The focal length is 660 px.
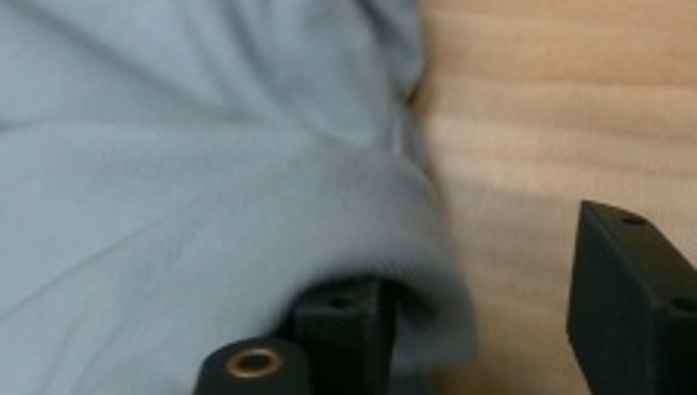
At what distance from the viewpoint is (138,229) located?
16.3cm

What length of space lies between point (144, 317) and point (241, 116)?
5.9 cm

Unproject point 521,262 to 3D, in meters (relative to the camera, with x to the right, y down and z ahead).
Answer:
(0.038, 0.014, 0.142)

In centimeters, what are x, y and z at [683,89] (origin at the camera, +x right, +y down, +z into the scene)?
(7.7, -2.5, 14.5)

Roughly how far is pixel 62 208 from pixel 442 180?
96mm

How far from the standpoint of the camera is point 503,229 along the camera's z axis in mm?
146

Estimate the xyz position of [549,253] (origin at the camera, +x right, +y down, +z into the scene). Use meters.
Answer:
(0.044, 0.012, 0.140)

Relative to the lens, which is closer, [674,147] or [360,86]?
[674,147]

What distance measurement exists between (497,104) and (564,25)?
2.7 cm

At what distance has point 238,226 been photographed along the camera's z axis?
12.2 cm

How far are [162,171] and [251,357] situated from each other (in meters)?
0.10

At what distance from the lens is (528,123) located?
15.5 cm

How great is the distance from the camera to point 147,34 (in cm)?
19.0

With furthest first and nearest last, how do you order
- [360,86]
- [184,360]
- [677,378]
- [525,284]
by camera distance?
1. [360,86]
2. [525,284]
3. [184,360]
4. [677,378]

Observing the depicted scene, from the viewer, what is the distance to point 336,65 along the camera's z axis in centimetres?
16.4

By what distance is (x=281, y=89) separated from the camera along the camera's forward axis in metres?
0.17

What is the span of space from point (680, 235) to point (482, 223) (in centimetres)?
4.2

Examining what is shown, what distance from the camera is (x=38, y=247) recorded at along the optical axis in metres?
0.17

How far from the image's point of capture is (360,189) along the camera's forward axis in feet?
0.39

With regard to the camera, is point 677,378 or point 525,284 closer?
point 677,378

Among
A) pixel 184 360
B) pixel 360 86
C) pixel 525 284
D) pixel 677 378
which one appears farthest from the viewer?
pixel 360 86

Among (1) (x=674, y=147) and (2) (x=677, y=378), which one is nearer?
(2) (x=677, y=378)

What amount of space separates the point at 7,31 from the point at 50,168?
0.05 meters
